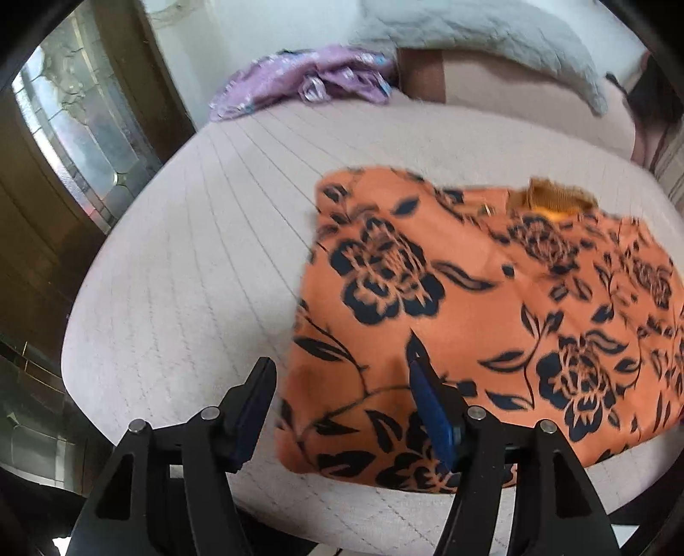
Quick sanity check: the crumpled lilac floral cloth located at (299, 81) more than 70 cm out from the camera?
no

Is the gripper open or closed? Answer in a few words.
It is open.

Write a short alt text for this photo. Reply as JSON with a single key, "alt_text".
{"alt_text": "A robot gripper's black fingers in front of an orange cloth with dark flowers, laid on a pale quilted surface with a lilac cloth behind it."}

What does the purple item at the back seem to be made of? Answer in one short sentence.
It seems to be made of soft, thin fabric.

